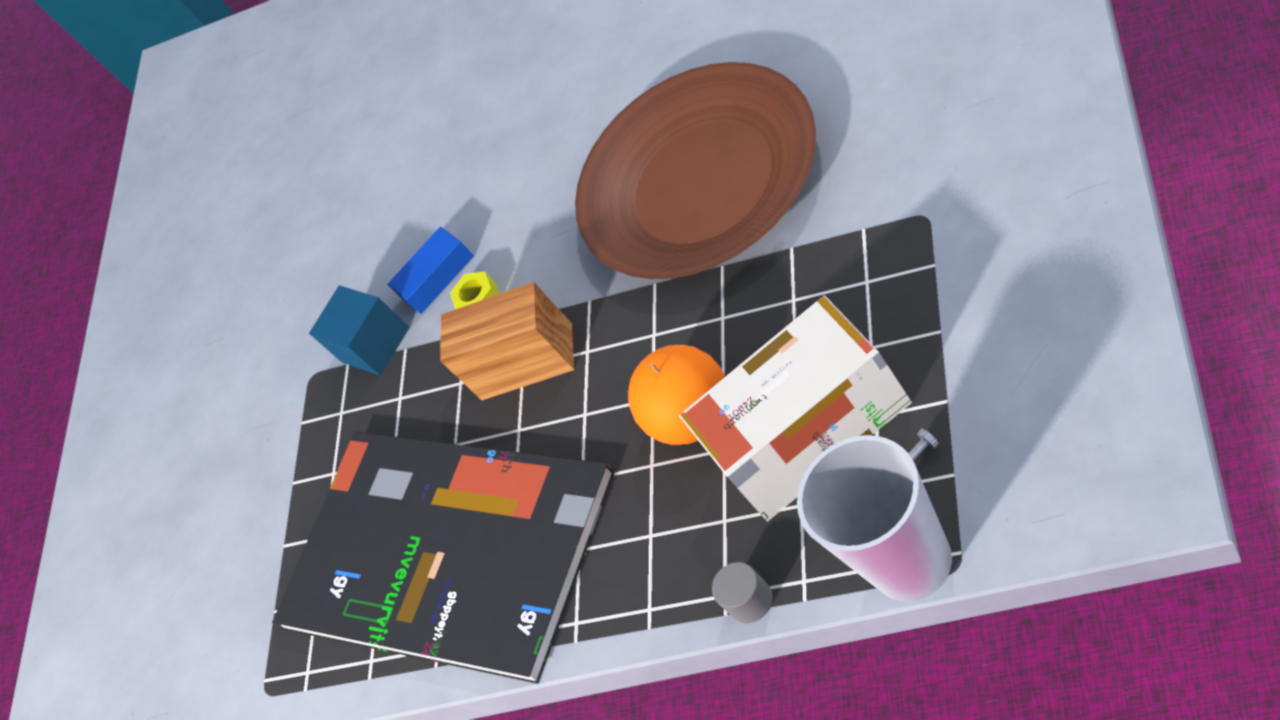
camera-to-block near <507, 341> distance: 121 centimeters
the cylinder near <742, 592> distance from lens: 106 centimeters
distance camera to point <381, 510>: 124 centimeters
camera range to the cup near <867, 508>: 103 centimeters
